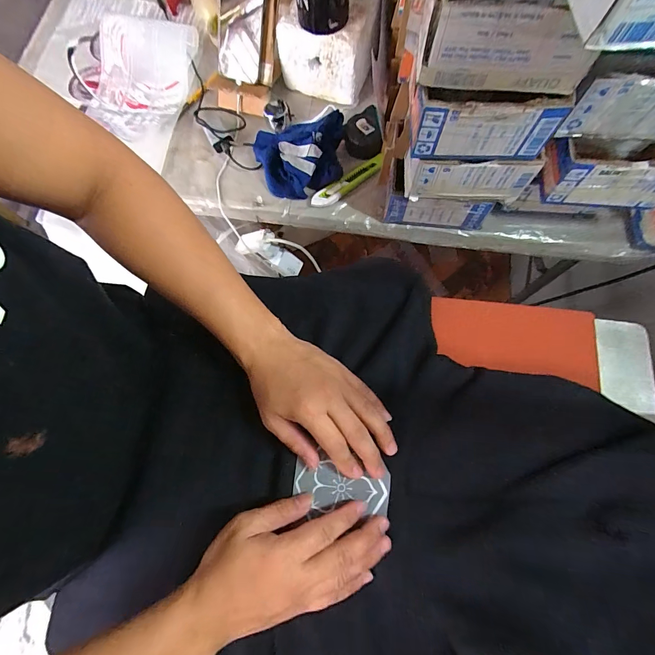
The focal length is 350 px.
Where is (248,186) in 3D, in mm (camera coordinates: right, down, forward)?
(-140, -251, 614)

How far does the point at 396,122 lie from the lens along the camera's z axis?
0.543 m

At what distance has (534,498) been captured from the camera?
31.7 cm

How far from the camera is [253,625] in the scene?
0.271 meters

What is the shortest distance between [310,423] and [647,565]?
0.988ft

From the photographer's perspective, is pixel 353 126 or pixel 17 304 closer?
pixel 17 304

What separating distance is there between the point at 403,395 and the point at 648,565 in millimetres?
236

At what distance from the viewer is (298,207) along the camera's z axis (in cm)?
59.5

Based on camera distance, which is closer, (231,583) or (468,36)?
(231,583)

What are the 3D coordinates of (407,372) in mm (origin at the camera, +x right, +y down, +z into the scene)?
(84, 47, 359)

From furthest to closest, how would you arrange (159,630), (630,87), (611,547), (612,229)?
(612,229), (630,87), (611,547), (159,630)

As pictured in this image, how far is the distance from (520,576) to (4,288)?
42.8 centimetres

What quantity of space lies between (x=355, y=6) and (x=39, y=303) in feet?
2.137

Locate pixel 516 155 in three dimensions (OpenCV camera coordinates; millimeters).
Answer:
(223, -203, 407)

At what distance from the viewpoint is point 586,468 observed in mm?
319

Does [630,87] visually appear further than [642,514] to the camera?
Yes

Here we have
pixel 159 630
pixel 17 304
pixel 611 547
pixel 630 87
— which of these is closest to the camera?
pixel 17 304

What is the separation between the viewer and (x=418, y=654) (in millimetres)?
286

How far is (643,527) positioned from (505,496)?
4.27 inches

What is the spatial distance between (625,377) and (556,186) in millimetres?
256

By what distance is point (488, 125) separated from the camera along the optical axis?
36.7 cm

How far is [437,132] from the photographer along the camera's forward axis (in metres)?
0.380

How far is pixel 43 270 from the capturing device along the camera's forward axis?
0.220 metres
